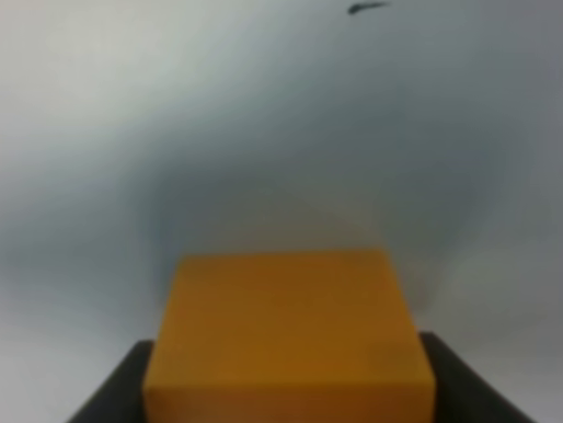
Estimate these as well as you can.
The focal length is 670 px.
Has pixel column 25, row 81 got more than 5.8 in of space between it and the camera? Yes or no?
No.
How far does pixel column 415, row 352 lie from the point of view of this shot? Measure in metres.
Around 0.109 m.
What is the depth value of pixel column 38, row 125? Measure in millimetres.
Around 116 mm.
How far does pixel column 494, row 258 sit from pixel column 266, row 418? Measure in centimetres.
Around 5.3 cm.
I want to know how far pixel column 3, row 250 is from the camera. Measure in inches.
Around 4.9 in.
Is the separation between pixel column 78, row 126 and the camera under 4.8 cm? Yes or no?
No.
